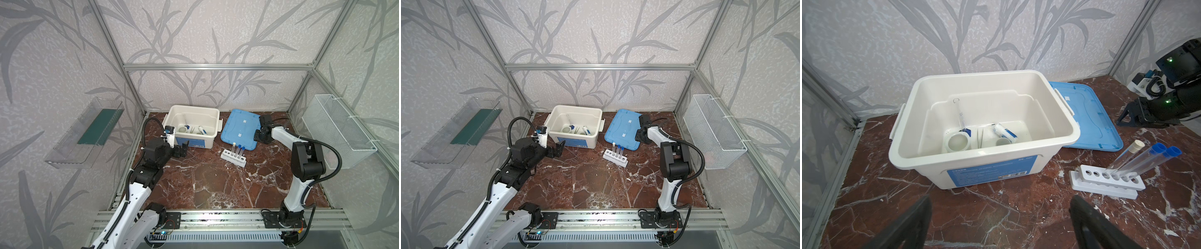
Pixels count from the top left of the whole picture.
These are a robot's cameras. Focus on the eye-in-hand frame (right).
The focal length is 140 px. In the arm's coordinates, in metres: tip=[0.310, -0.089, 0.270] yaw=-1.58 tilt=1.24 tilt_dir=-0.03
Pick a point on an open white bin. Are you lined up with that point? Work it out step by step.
Open white bin: at (905, 138)
Spot straight below the gripper: (994, 248)
Error right in the picture ~ -0.158 m
Error up in the picture ~ 0.127 m
Picture right, in the arm's axes = (cos(yaw), sin(yaw)) = (cos(-1.58), sin(-1.58)) = (-0.009, -1.000)
Picture up, in the arm's axes = (-sin(yaw), cos(yaw)) = (1.000, -0.009)
Move = error right * picture right + error up * picture up = -0.158 * (-0.009, -1.000) + 0.127 * (1.000, -0.009) = (0.128, 0.157) m
New position = tip + move = (0.310, -0.089) + (0.128, 0.157) = (0.438, 0.068) m
Distance to move = sqrt(0.128**2 + 0.157**2) = 0.203 m
Lined up (within 0.02 m)? 0.203 >= 0.02, so no
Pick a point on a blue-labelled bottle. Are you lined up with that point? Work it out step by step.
Blue-labelled bottle: at (1003, 132)
Spot straight below the gripper: (994, 248)
Error right in the picture ~ 0.024 m
Error up in the picture ~ 0.254 m
Picture right, in the arm's axes = (cos(yaw), sin(yaw)) = (cos(-1.58), sin(-1.58)) = (-0.009, -1.000)
Picture up, in the arm's axes = (-sin(yaw), cos(yaw)) = (1.000, -0.009)
Move = error right * picture right + error up * picture up = 0.024 * (-0.009, -1.000) + 0.254 * (1.000, -0.009) = (0.254, -0.026) m
New position = tip + move = (0.310, -0.089) + (0.254, -0.026) = (0.564, -0.115) m
Distance to move = sqrt(0.254**2 + (-0.026)**2) = 0.255 m
Lined up (within 0.02 m)? 0.255 >= 0.02, so no
